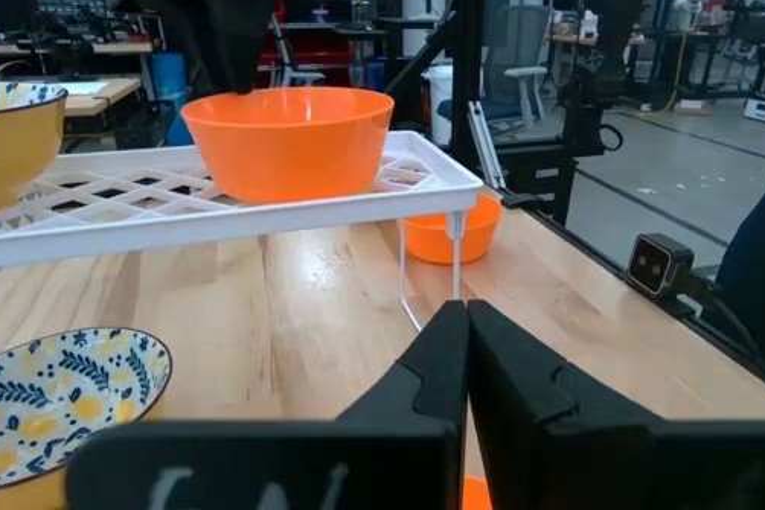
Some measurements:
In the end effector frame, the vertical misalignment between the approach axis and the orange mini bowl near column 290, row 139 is 2 centimeters up.
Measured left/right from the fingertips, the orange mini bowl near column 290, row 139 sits 8 centimeters left.
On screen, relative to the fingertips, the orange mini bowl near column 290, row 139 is higher.
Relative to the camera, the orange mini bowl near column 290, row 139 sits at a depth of 24 centimeters.
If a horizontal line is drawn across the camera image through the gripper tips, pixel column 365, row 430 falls below it.
